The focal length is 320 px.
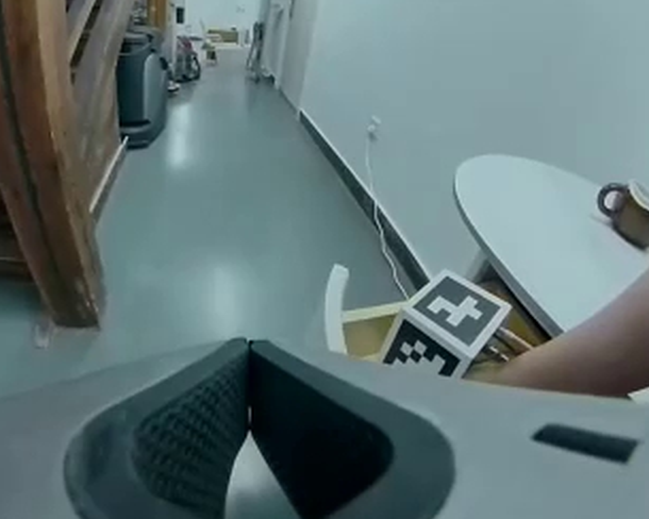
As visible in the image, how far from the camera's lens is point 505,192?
0.433m

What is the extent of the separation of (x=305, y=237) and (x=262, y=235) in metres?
0.196

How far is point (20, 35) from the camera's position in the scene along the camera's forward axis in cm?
29.3

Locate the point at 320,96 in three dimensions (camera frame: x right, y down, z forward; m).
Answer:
(0.008, -1.185, 2.183)

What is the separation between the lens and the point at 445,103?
1.137m

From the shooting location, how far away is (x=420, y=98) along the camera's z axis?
125.8 centimetres

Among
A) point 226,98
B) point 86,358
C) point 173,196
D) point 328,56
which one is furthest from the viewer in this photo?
point 226,98

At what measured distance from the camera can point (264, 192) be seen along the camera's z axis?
1.659 meters

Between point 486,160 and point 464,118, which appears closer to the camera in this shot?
point 486,160

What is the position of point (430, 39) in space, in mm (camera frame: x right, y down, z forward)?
(476, -855, 1122)

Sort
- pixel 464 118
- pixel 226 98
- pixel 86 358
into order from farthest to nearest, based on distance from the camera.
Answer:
pixel 226 98 → pixel 464 118 → pixel 86 358

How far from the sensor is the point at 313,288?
1.272 metres

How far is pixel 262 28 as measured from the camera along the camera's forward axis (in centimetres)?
302.3

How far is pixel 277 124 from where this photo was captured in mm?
2414

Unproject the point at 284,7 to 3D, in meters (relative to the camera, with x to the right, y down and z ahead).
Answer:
(-0.307, -2.651, 2.742)

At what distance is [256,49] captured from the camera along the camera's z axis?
3.180m

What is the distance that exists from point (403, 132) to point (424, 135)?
0.483 ft

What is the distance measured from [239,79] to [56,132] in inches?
134.63

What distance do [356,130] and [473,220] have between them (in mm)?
1571

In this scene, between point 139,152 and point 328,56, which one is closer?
point 139,152

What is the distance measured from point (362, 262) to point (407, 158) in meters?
0.498

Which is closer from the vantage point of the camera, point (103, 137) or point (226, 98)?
point (103, 137)

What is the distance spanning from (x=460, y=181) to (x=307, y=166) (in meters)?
1.659
